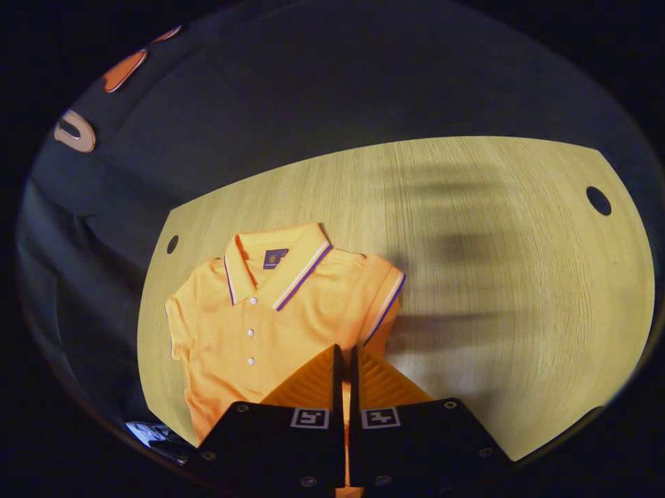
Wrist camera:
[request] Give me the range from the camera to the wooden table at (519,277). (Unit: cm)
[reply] The distance between the lens and the wooden table at (519,277) is 15.2 centimetres.
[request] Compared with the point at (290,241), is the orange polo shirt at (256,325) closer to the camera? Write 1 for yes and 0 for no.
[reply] 1
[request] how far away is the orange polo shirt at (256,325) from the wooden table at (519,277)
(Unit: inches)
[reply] The segment joining the wooden table at (519,277) and the orange polo shirt at (256,325) has a length of 11.1 inches.
